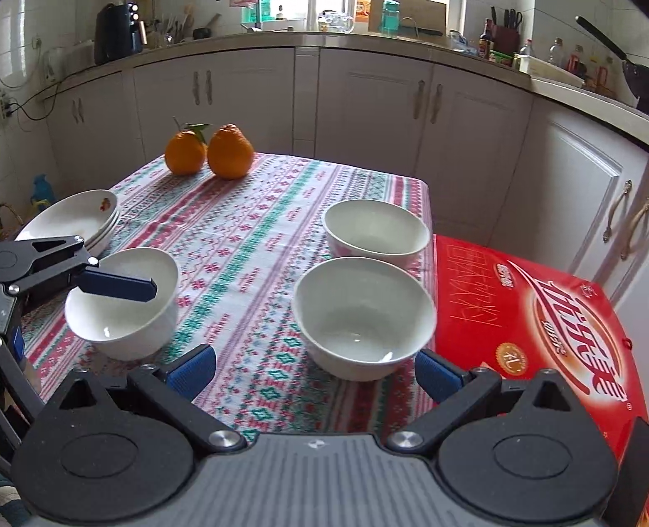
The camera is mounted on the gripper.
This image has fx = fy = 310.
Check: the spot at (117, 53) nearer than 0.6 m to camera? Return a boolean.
false
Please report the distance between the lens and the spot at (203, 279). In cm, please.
31.3 cm
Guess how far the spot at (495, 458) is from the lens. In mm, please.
42 mm
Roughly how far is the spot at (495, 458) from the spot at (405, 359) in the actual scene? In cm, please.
15.3 cm
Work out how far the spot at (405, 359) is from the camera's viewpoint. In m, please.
0.192 m
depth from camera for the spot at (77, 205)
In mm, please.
366 mm
